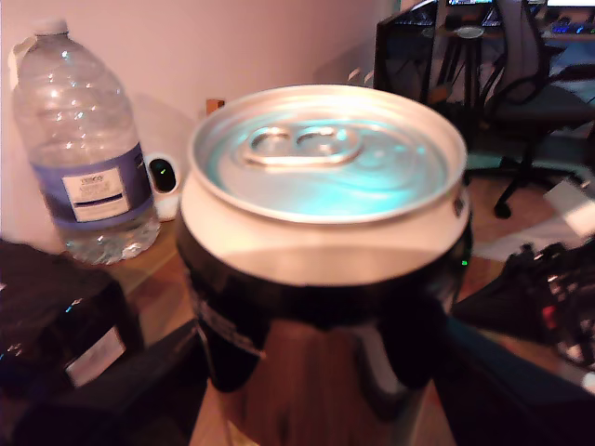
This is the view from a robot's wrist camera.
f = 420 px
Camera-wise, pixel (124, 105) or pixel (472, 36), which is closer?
Pixel (124, 105)
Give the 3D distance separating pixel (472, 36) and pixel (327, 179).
Around 283.7 centimeters
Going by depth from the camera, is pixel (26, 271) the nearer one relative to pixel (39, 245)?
Yes
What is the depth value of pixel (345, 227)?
Around 6.9 centimeters
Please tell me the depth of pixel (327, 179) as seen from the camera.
Around 7.6 centimeters
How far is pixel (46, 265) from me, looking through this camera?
Around 47.1 centimeters
